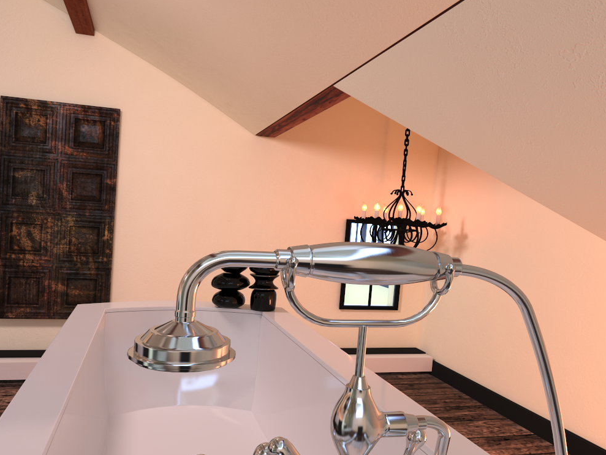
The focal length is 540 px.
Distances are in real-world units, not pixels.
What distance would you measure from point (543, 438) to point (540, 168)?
1.91 m

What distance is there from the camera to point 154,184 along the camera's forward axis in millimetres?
3412

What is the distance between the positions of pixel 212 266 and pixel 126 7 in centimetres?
265

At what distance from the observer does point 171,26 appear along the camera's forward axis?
102 inches

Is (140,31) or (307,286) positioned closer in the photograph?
(140,31)

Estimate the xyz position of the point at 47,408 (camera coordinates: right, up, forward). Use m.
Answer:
(-0.47, -0.33, 0.98)

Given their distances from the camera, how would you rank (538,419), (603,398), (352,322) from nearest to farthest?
(352,322), (603,398), (538,419)

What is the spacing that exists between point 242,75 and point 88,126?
1.14 metres

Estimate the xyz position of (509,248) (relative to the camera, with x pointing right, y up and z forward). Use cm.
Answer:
(118, -12, 311)

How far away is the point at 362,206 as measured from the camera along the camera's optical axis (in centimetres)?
360

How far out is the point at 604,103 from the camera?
1112 mm

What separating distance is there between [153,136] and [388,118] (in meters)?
1.61

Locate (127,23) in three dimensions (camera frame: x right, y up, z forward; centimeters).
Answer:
(-92, 106, 288)

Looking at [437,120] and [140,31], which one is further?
[140,31]

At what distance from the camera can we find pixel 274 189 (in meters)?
3.63

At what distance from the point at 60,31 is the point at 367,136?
203 centimetres

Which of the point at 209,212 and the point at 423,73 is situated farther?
the point at 209,212

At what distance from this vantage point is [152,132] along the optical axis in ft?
11.2

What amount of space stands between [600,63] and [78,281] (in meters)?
2.98

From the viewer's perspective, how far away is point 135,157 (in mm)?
3377

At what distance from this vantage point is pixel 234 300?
2134mm

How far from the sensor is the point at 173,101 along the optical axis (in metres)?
3.44

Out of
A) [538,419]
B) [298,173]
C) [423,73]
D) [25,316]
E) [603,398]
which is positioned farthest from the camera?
[298,173]
